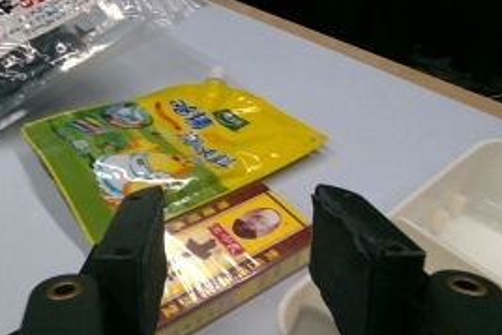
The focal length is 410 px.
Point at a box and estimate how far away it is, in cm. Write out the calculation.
Pixel: (238, 240)
Edge pixels: (187, 213), (241, 303)
Size in the image = sqrt((241 - 187)**2 + (303 - 213)**2) = 105 px
True size ~ 6.3 cm
Distance from the camera = focal length * true size / size in the image = 410 * 6.3 / 105 = 24.6 cm
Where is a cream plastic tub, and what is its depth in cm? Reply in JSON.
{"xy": [501, 219], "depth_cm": 27.3}
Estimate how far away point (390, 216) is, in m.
0.211
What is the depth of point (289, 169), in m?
0.321
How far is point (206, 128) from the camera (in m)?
0.346
